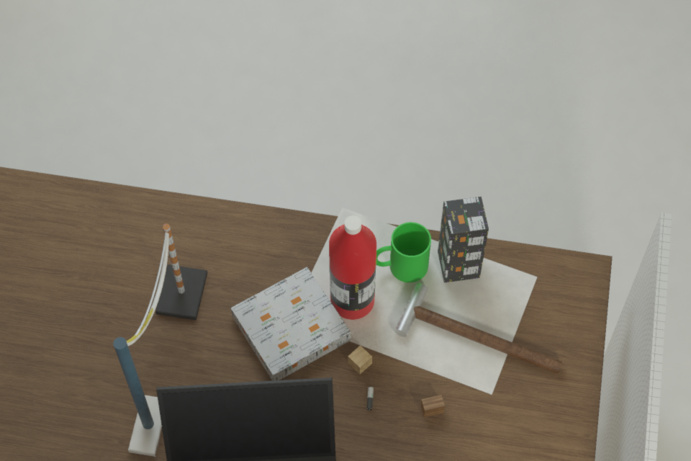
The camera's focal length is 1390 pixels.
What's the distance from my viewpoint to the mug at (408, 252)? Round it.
2.8 m
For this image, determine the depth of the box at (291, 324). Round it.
2.7 m
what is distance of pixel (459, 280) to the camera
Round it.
2.8 m
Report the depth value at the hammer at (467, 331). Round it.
2.7 m
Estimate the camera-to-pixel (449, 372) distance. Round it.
2.7 m
